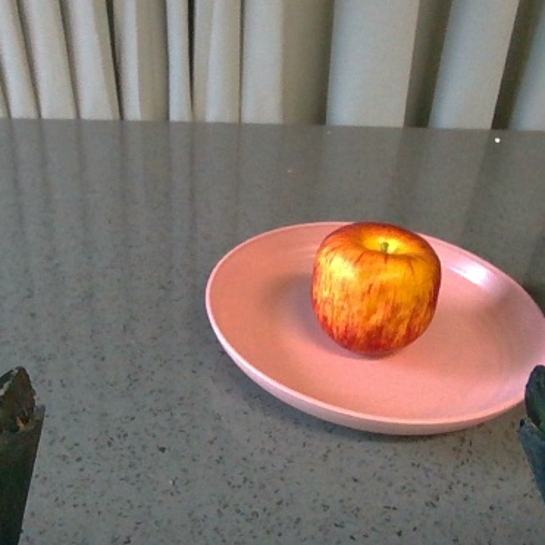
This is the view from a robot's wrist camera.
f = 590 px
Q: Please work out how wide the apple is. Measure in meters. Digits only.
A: 0.066
